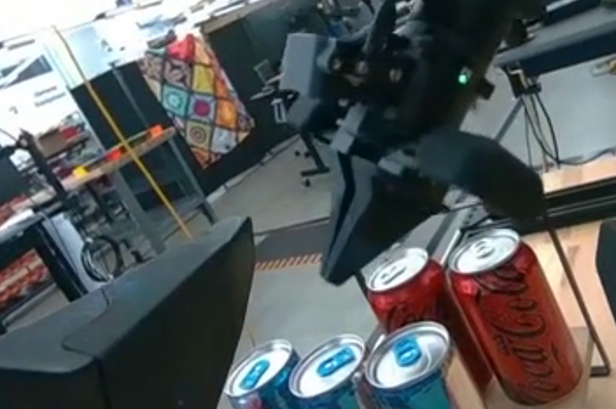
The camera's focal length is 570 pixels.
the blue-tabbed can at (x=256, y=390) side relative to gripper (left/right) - Left.
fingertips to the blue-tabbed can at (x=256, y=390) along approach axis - 7 in.
